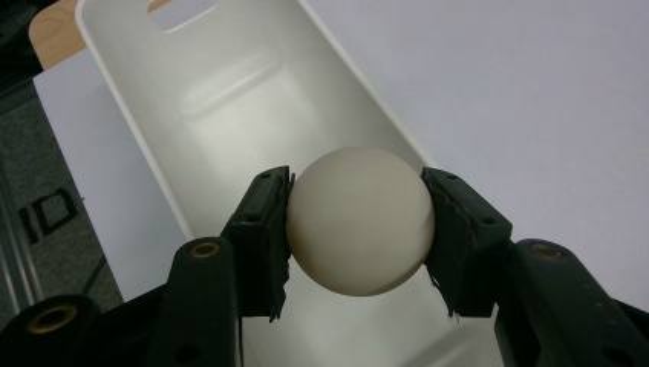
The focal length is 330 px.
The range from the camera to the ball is 0.085 metres.
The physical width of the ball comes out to 0.040 metres.
